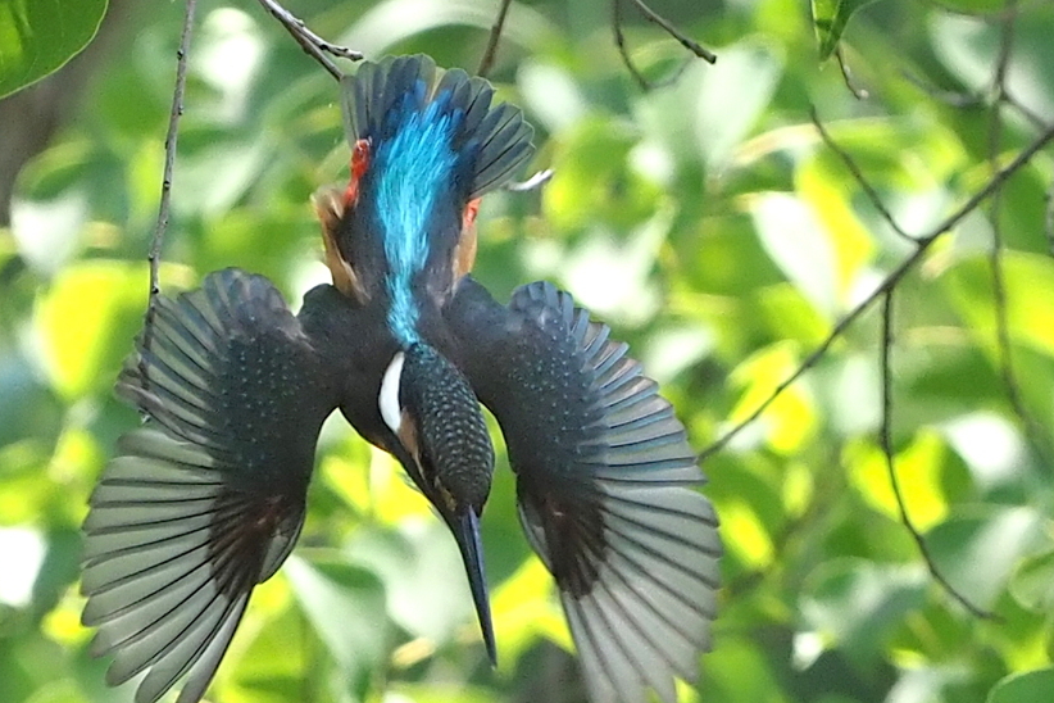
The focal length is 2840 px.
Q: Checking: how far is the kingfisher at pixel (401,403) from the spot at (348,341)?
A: roughly 24 millimetres
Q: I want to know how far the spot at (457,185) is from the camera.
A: roughly 584 millimetres
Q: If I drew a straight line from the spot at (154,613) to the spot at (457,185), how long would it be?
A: roughly 107 millimetres
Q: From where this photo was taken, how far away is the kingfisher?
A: roughly 532 millimetres
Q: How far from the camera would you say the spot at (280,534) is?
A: roughly 567 millimetres
